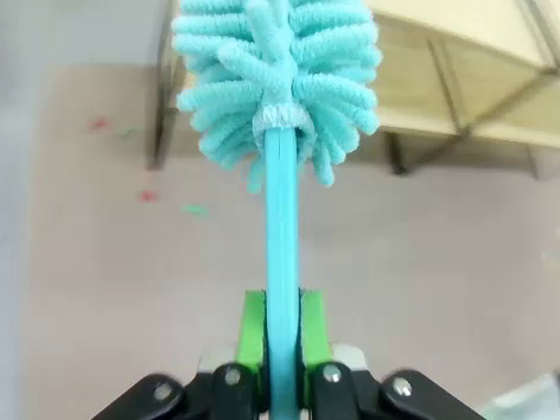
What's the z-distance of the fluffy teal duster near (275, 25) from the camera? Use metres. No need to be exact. Maybe 0.12 m.
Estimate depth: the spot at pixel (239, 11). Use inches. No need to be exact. Maybe 5 in.
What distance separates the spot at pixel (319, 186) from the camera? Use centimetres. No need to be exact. It's roughly 66 cm from the lens.
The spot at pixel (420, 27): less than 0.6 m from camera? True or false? True
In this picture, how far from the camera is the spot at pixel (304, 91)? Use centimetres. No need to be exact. Close to 13 cm.
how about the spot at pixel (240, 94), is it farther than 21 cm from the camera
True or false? False
